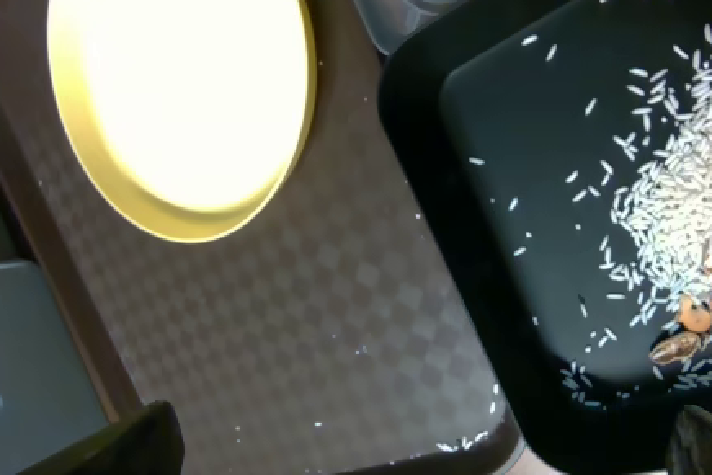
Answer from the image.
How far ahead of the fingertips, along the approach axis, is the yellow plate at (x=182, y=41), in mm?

241 millimeters.

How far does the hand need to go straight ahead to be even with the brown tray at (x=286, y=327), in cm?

19.1 centimeters.

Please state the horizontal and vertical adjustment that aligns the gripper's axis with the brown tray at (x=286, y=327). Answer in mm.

78 millimeters to the left, 94 millimeters down.

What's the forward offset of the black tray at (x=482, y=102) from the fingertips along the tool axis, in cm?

16.7 centimeters.

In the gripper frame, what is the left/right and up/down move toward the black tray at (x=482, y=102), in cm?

2.7 centimeters to the right, 3.7 centimeters up.

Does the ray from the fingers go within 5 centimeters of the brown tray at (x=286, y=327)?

No.

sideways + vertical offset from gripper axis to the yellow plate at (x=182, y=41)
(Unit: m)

0.132 meters to the left, 0.059 meters up.

